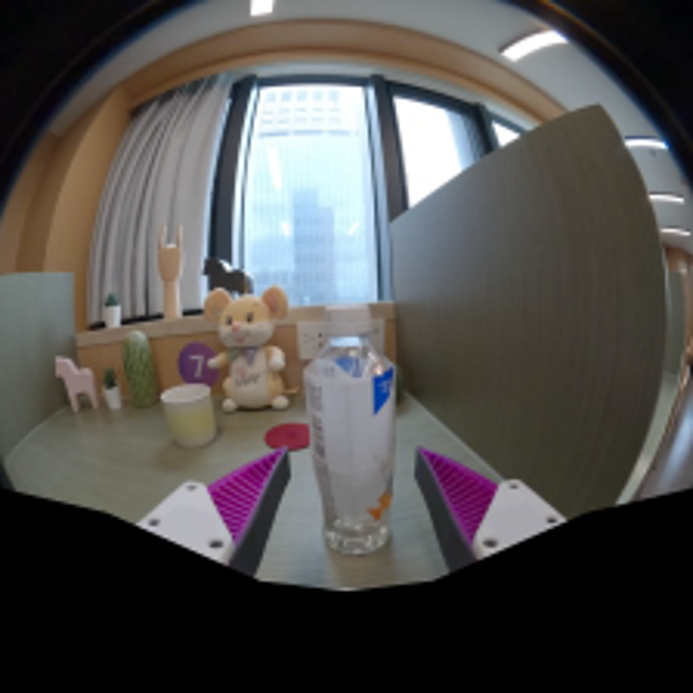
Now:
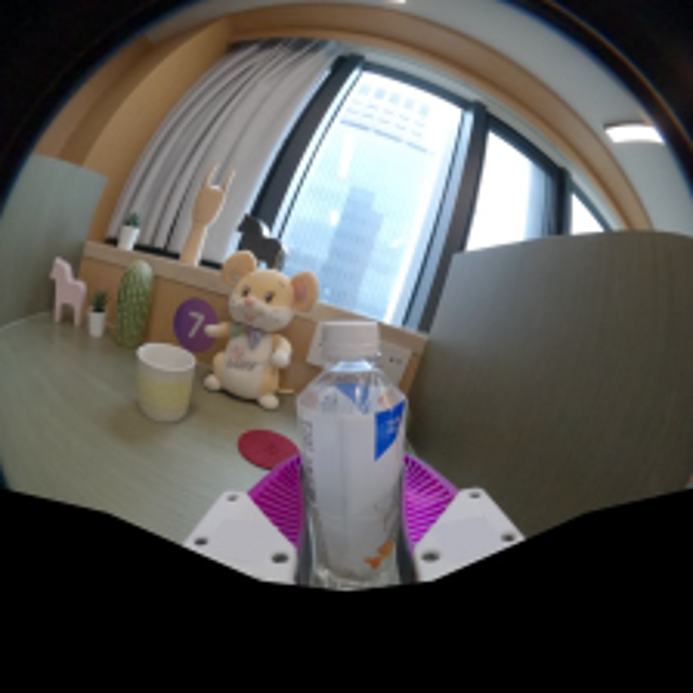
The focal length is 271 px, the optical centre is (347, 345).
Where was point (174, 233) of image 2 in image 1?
[150, 298]
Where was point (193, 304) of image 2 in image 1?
[190, 349]
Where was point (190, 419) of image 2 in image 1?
[221, 437]
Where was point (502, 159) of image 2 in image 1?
[416, 116]
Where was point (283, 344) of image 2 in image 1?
[274, 352]
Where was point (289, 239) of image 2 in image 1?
[252, 264]
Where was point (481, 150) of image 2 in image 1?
[391, 116]
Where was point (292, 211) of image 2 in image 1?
[245, 239]
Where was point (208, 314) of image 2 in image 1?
[206, 351]
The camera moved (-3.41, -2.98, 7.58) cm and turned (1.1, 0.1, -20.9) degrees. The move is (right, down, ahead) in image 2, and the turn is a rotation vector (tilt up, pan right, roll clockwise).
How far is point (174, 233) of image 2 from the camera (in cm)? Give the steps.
Same point in image 1: (150, 298)
Lens distortion: too large to triangulate
Depth ≈ 71.7 cm
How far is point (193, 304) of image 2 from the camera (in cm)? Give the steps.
Same point in image 1: (190, 349)
Lens distortion: too large to triangulate
Depth ≈ 51.7 cm
